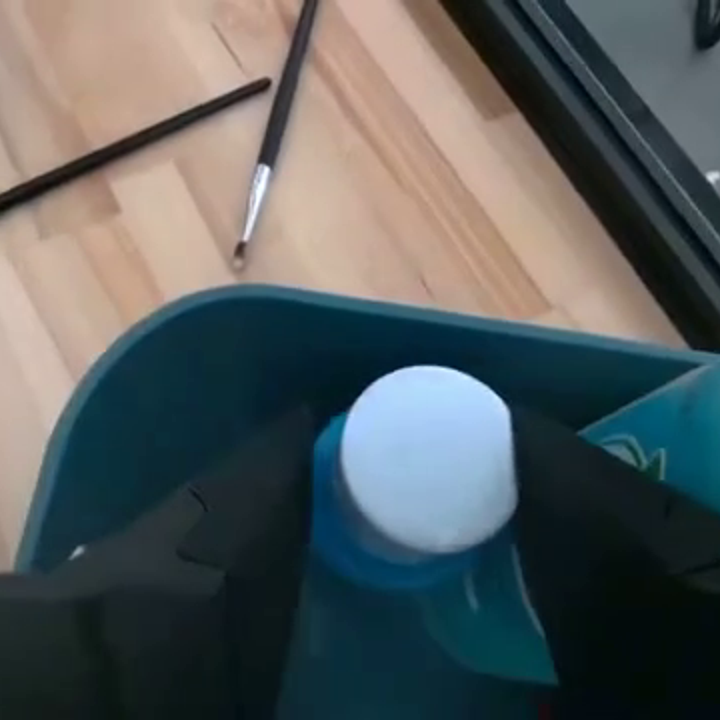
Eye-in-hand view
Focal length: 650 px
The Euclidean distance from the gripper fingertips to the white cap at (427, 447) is 0.8in.
